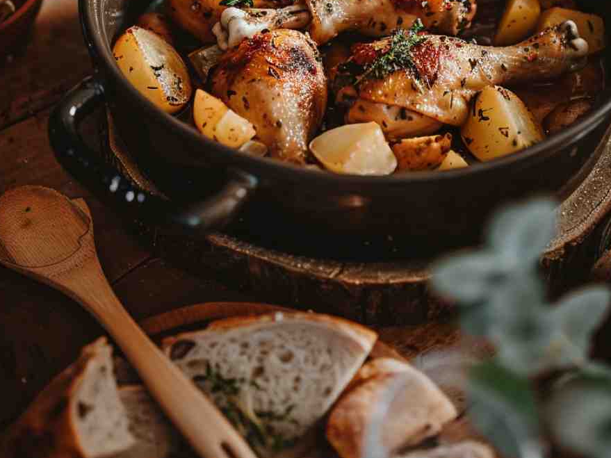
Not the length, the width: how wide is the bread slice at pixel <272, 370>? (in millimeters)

Approximately 74 millimeters.

